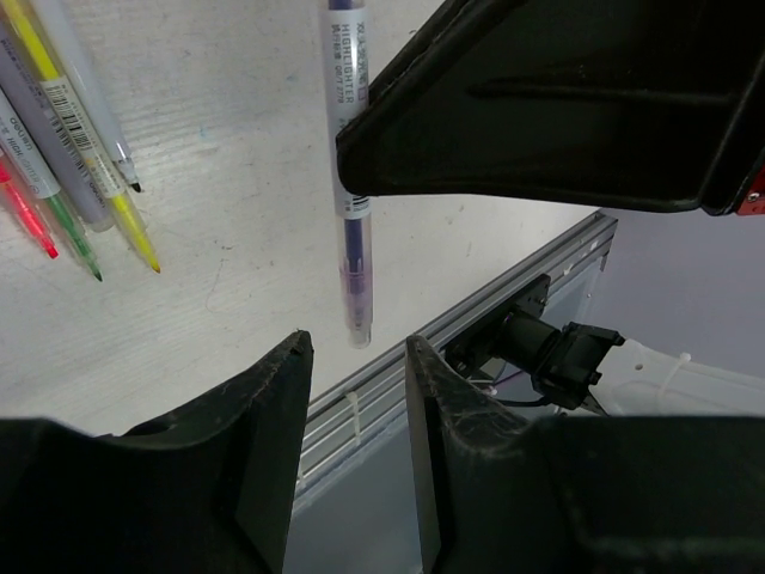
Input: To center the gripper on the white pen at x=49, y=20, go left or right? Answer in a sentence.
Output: The white pen at x=49, y=20 is positioned to the gripper's left.
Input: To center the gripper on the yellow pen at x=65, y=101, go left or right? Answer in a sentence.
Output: The yellow pen at x=65, y=101 is positioned to the gripper's left.
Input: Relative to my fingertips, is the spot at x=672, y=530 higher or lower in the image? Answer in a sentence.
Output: In the image, the spot at x=672, y=530 appears lower than the fingertips.
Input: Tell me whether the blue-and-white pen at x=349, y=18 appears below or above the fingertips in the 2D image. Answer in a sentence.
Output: The blue-and-white pen at x=349, y=18 appears above the fingertips in the 2D image.
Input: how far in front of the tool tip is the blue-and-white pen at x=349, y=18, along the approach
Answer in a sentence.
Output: For the fingertips to be even with the blue-and-white pen at x=349, y=18, the arm must advance 1.9 centimeters.
